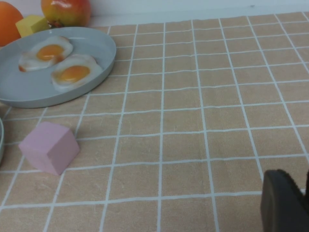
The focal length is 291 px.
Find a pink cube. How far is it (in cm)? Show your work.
Location: (49, 147)
Edges: (33, 166), (68, 128)
Span in the image = √((68 - 33)² + (166 - 128)²) = 52 px
Physical span ≈ 5.1 cm
Distance from the camera = focal length × physical span / span in the image = 291 × 5.1 / 52 = 28.5 cm
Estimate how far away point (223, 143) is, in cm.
30.2
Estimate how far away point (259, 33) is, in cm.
46.2
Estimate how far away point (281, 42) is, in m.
0.438
